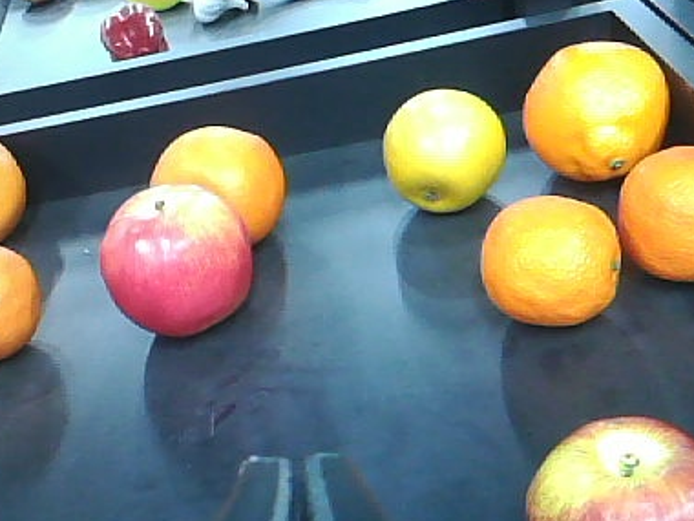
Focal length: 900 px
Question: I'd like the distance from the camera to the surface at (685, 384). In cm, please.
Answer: 47.3 cm

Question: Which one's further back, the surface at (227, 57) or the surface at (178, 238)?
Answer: the surface at (227, 57)

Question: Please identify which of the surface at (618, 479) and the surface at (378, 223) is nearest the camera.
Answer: the surface at (618, 479)

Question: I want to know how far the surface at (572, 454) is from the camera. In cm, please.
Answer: 34.3 cm

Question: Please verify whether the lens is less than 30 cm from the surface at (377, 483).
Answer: no

